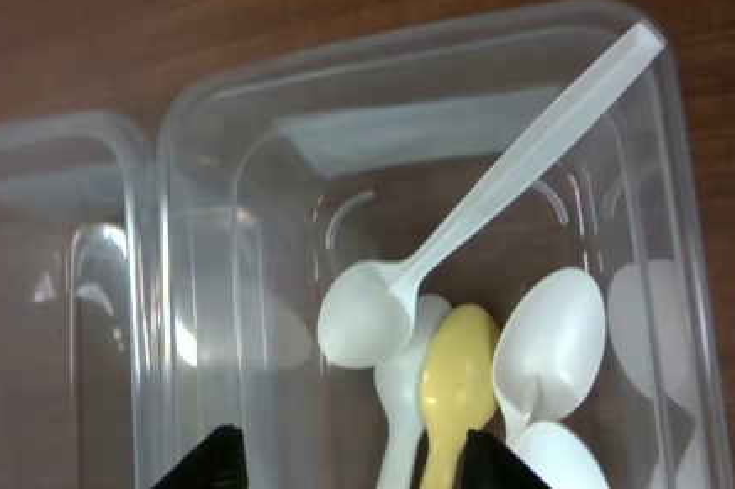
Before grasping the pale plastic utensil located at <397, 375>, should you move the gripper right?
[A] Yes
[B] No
A
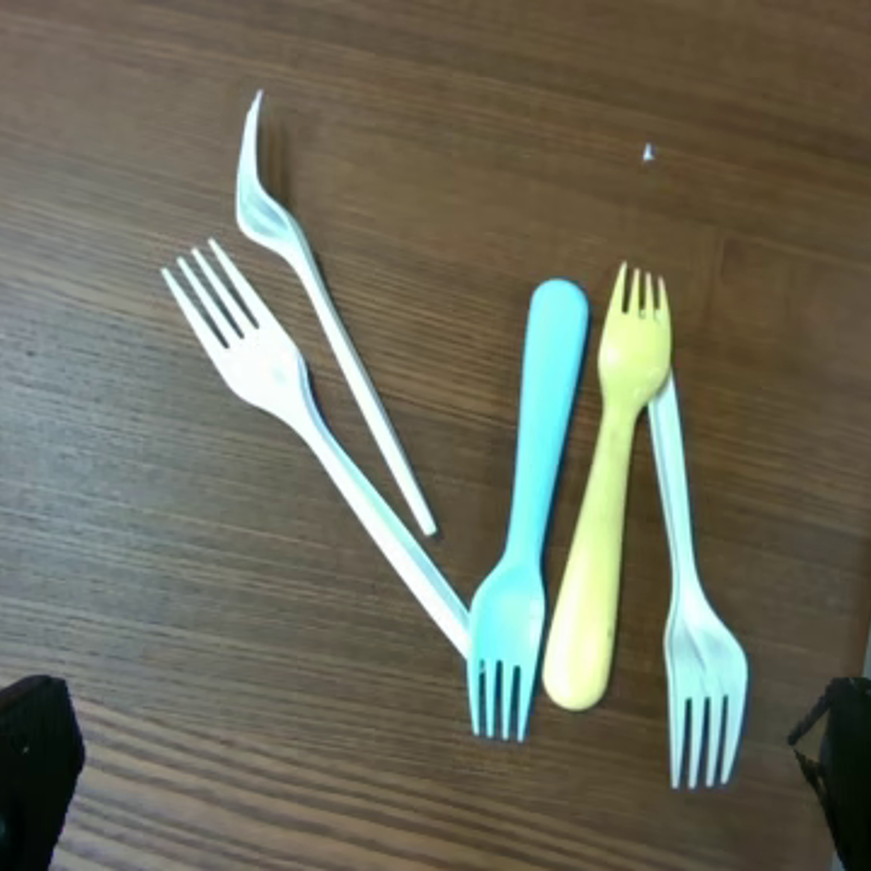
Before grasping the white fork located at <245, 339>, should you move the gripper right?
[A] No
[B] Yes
A
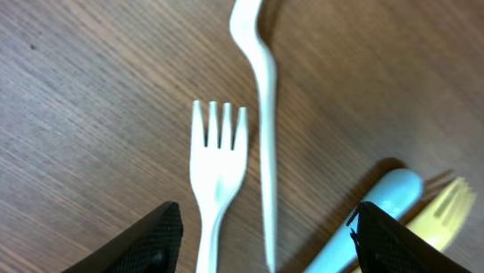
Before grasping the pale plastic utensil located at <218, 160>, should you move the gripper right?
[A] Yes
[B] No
B
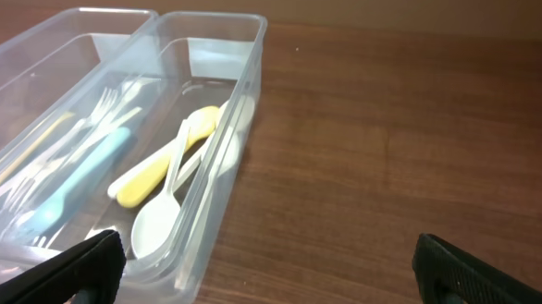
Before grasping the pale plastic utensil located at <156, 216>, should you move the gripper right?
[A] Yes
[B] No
B
